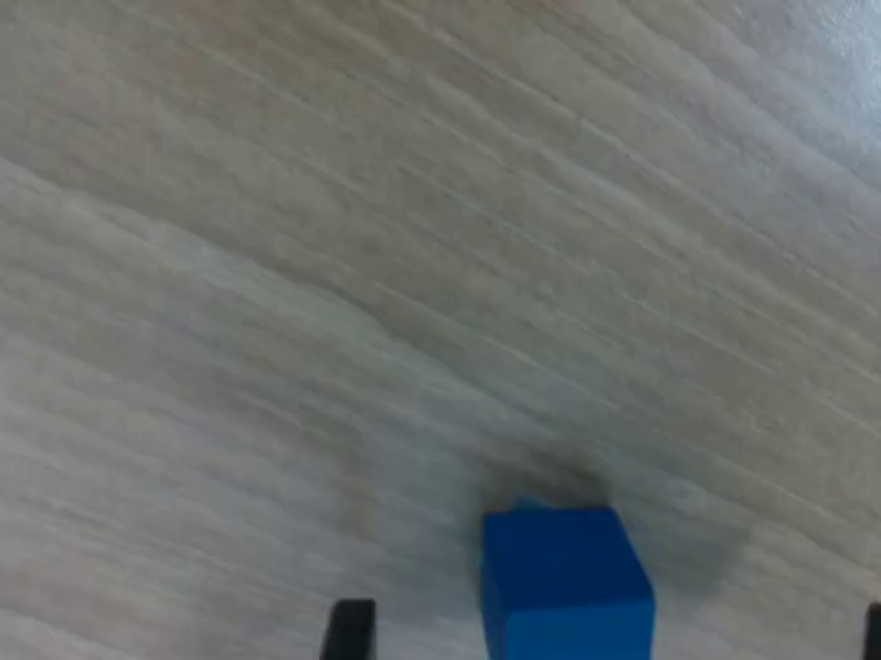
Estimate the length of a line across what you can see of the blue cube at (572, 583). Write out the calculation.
Physical size: about 3.0 cm
Edge pixels: (482, 583), (650, 583)
Apparent size = 650 - 482 = 168 px
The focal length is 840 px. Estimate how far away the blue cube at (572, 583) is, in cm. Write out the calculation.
Distance = focal length * physical size / apparent size = 840 * 3.0 / 168 = 15.0 cm
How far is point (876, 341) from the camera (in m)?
0.149
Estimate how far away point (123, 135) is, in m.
0.123
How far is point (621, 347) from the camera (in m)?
0.145
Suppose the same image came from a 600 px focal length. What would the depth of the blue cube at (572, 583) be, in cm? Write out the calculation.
Distance = focal length * physical size / apparent size = 600 * 3.0 / 168 = 10.7 cm
